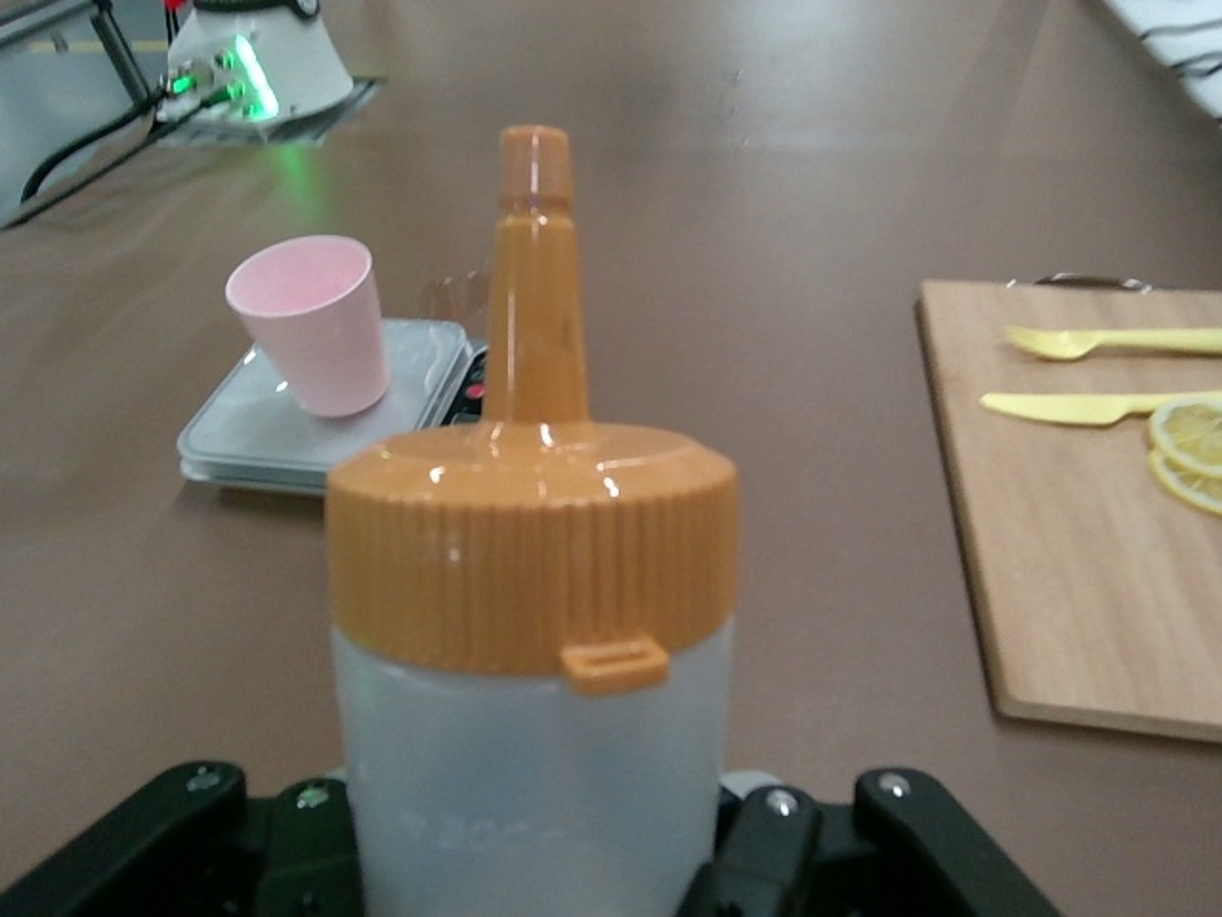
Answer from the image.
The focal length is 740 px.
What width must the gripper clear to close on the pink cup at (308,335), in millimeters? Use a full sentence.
From the image, the width of the pink cup at (308,335) is estimated at 65 mm.
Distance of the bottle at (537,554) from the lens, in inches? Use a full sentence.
The bottle at (537,554) is at a depth of 2.7 in.
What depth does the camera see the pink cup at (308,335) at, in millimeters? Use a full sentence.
From the lens, the pink cup at (308,335) is about 382 mm away.
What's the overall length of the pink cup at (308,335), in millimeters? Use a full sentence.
The true length of the pink cup at (308,335), not its pixel size, is 102 mm.
